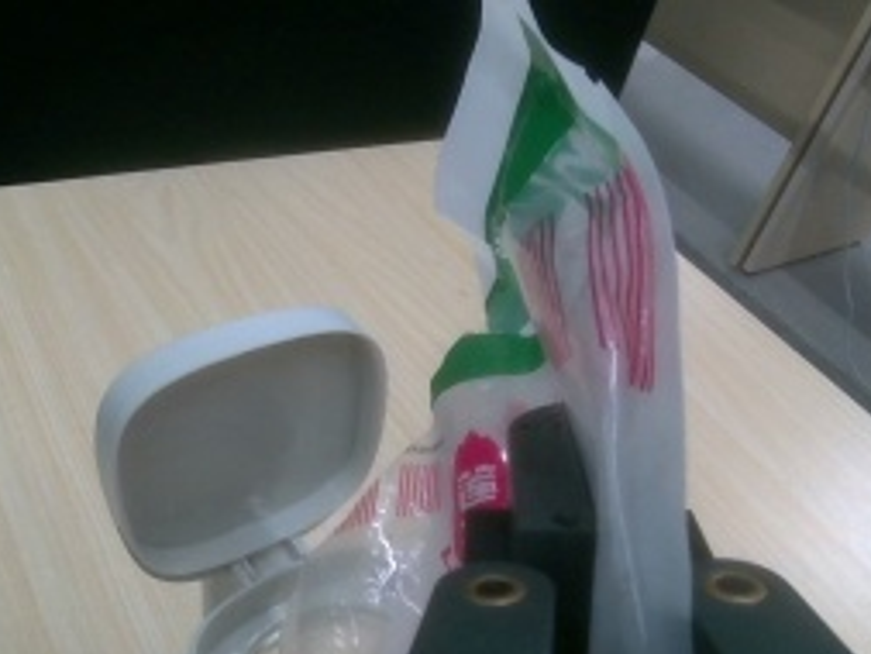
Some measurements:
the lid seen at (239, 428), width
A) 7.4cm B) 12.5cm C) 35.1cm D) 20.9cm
A) 7.4cm
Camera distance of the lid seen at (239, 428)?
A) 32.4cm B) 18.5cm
B) 18.5cm
